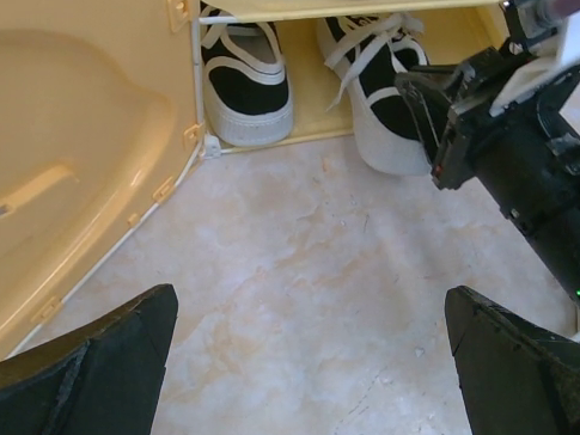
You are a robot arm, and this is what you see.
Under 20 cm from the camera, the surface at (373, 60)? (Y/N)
N

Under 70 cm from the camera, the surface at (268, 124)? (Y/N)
Y

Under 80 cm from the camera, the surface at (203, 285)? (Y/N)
Y

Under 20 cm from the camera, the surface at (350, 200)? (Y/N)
N

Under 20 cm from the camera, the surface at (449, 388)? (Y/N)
N

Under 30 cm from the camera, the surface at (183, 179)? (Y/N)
N

